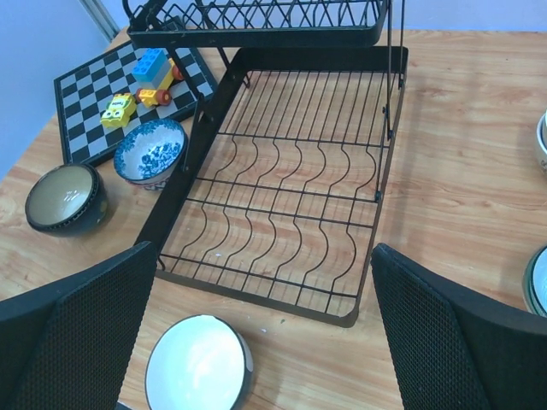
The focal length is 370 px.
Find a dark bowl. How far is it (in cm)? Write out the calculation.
Pixel: (67, 204)
Opposite edges: (24, 209), (105, 193)
Apparent size = √((105 − 24)² + (209 − 193)²) = 83 px
Real size ≈ 12.3 cm
Distance from the camera = focal length × real size / apparent size = 370 × 12.3 / 83 = 54.8 cm
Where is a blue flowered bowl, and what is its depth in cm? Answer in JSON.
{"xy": [150, 149], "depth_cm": 60.6}
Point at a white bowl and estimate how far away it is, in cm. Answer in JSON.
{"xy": [198, 377], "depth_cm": 41.1}
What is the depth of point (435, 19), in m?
0.62
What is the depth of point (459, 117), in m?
0.53
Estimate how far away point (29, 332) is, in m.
0.07
